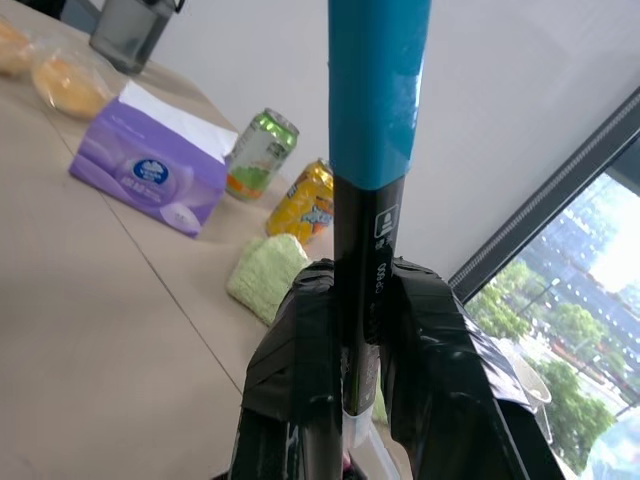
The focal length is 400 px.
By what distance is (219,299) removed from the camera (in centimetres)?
31.4

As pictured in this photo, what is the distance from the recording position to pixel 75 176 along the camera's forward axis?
1.034 ft

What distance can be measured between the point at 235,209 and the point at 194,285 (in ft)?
0.534

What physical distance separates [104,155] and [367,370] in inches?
11.59

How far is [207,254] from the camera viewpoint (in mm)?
350

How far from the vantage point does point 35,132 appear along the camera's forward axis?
333 mm

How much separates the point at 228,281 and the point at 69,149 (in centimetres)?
18.6

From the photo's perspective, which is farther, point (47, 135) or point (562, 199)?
point (562, 199)

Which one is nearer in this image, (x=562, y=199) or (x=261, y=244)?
(x=261, y=244)

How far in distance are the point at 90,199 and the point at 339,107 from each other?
308 mm

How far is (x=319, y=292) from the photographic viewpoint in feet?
0.259

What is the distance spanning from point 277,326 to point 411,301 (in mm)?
25

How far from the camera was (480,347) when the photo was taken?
0.062m

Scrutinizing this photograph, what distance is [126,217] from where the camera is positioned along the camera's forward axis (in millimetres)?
320

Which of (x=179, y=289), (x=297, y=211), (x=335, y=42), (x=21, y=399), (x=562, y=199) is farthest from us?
(x=562, y=199)

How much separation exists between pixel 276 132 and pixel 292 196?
81mm

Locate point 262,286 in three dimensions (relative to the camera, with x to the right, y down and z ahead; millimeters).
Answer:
(-43, 37, 325)

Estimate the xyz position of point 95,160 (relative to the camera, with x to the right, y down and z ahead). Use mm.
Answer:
(-172, -63, 307)

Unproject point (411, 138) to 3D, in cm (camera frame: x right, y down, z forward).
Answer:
(1.5, -1.6, 6.3)

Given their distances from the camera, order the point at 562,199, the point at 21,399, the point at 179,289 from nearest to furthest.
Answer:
1. the point at 21,399
2. the point at 179,289
3. the point at 562,199

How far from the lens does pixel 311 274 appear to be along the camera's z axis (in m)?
0.089

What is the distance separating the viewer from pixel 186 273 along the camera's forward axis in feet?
1.030
